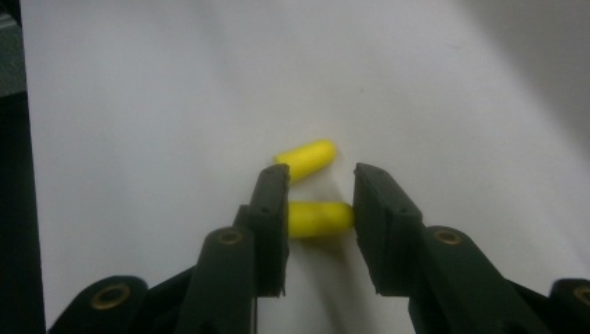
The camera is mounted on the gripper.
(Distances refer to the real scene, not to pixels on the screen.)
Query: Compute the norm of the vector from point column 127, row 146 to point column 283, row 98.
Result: 70 millimetres
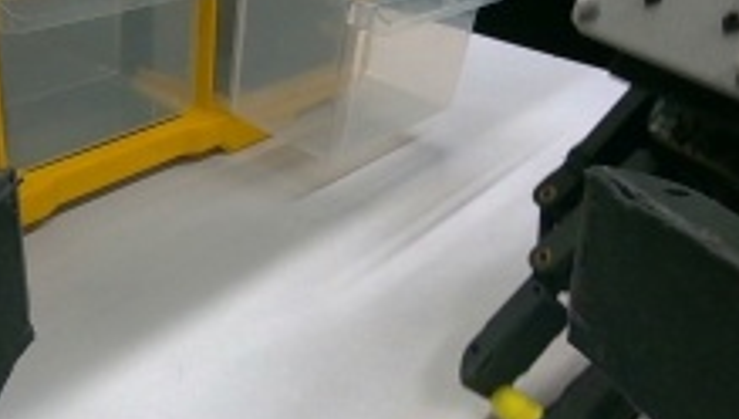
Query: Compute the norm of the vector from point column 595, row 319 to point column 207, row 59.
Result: 294 millimetres
